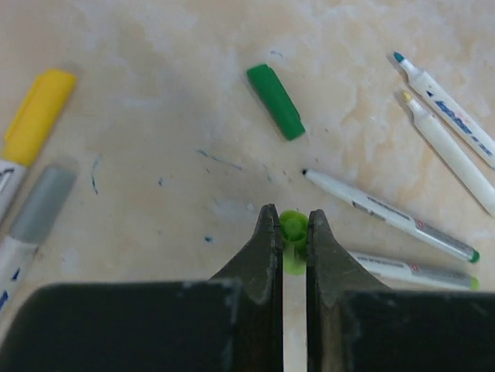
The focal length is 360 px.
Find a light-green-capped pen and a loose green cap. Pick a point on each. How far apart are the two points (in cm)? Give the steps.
Light-green-capped pen: at (293, 247), depth ≈ 12.4 cm
Loose green cap: at (275, 101), depth ≈ 18.5 cm
Gap in the image plane ≈ 6.2 cm
Depth gap = 18.5 - 12.4 = 6.1 cm
Distance = √(gap in the image plane² + depth gap²) = √(6.2² + 6.1²) = 8.7 cm
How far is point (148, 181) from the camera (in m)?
0.168
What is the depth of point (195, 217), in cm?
17.5
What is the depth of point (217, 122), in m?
0.182
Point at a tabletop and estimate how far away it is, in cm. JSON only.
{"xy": [162, 32], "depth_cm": 17.5}
